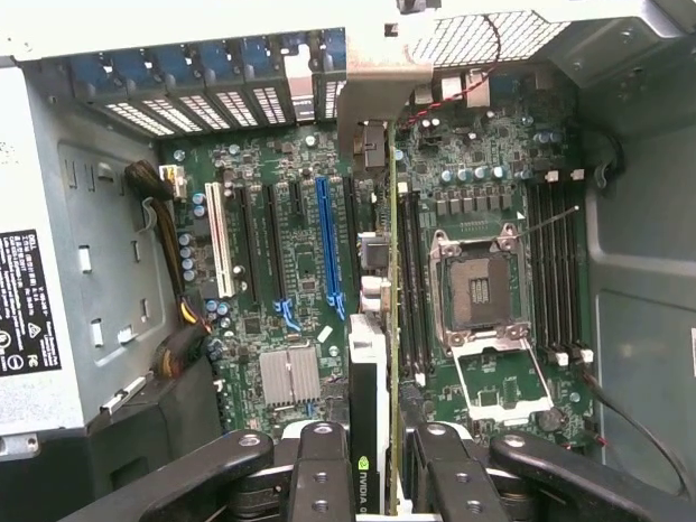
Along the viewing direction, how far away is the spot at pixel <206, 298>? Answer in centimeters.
approx. 34.1 centimeters

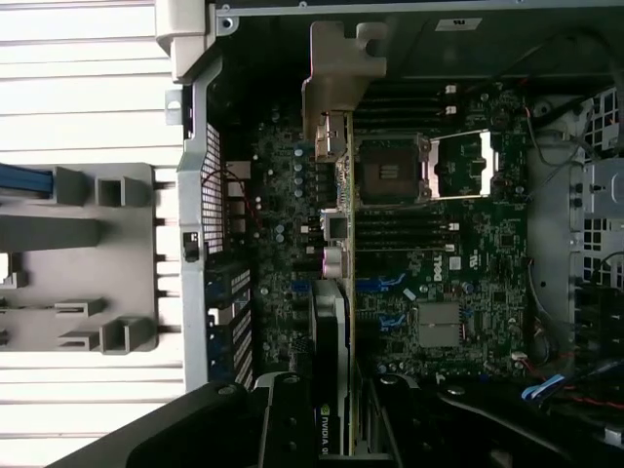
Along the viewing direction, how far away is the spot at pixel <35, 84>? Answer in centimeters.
approx. 42.1 centimeters

